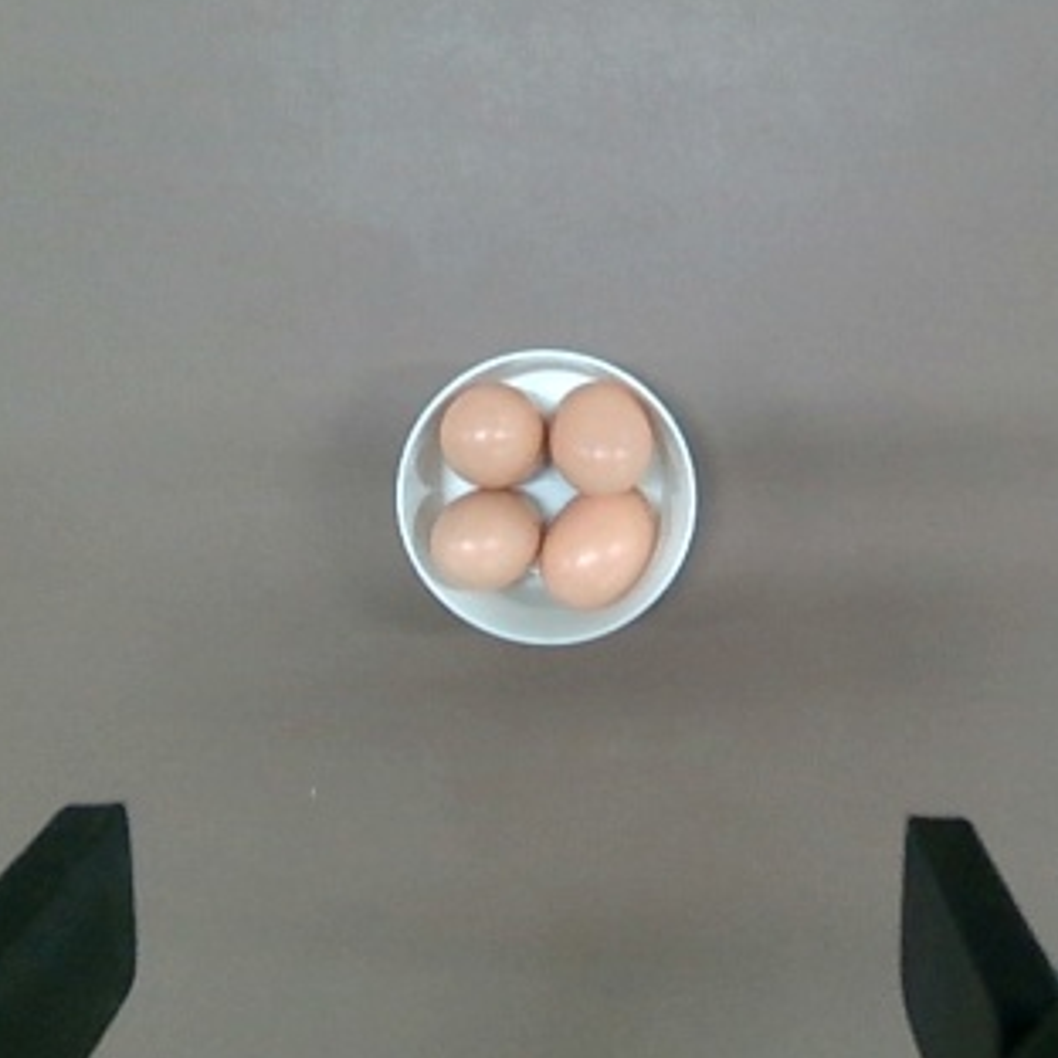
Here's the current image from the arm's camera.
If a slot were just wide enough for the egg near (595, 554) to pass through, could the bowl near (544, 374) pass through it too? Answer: no
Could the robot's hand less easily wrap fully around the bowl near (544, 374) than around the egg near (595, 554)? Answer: yes
